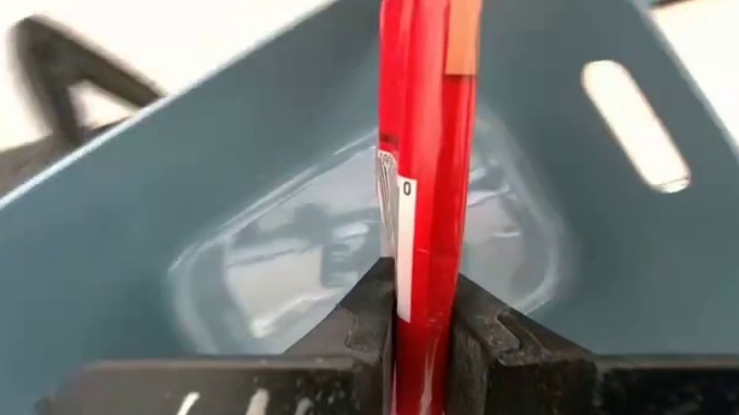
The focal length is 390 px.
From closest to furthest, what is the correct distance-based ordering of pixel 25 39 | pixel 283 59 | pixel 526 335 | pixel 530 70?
1. pixel 526 335
2. pixel 283 59
3. pixel 530 70
4. pixel 25 39

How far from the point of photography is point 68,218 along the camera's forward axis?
0.157m

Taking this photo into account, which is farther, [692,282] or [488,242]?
[488,242]

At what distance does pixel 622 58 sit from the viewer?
15.6 centimetres

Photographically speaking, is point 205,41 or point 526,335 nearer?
point 526,335

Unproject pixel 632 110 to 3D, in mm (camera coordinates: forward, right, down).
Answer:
(239, 163, -61)

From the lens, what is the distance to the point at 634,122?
0.782 feet

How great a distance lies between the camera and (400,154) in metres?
0.069

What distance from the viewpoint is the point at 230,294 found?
242mm

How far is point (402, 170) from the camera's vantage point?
6.8cm

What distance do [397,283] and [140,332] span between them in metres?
0.199

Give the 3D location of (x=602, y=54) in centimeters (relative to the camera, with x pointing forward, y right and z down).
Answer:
(16.2, 9.8, -6.4)

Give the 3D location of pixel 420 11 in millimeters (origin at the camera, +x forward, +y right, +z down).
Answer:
(60, 8, -30)

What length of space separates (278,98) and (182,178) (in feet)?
0.196

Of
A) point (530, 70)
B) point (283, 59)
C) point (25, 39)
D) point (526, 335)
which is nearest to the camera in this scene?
point (526, 335)

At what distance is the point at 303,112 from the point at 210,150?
5.0cm

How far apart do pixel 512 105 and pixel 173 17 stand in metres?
0.222

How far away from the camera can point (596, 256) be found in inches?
8.77

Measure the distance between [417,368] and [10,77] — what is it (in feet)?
1.070

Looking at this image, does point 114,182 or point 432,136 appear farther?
point 114,182

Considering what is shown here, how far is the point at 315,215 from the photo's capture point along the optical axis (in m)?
0.242

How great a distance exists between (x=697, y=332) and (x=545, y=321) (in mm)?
76

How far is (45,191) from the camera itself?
0.141 metres
